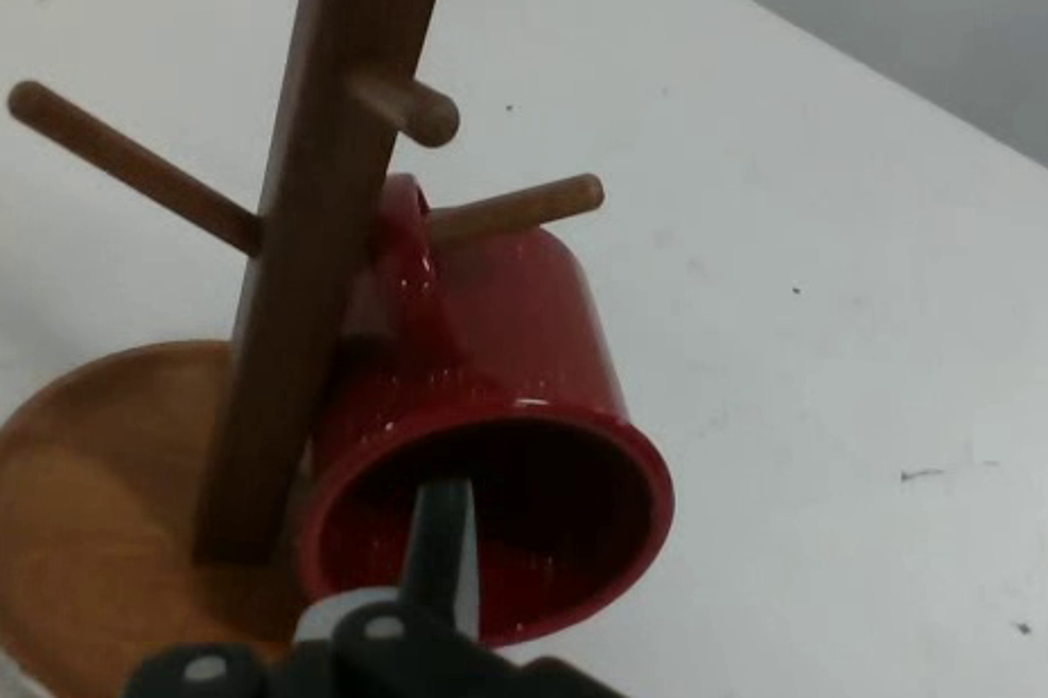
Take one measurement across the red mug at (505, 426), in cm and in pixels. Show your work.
Real span ≈ 8.8 cm
Endpoints: (333, 378), (668, 472)
Span in the image = √((668 − 333)² + (472 − 378)²) = 348 px
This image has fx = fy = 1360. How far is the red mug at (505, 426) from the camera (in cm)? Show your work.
Distance from the camera = focal length × real span / span in the image = 1360 × 8.8 / 348 = 34.4 cm
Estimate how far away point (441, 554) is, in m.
0.157
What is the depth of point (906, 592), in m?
0.487
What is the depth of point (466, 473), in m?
0.396
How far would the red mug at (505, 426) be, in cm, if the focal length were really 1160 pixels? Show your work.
Distance from the camera = focal length × real span / span in the image = 1160 × 8.8 / 348 = 29.3 cm
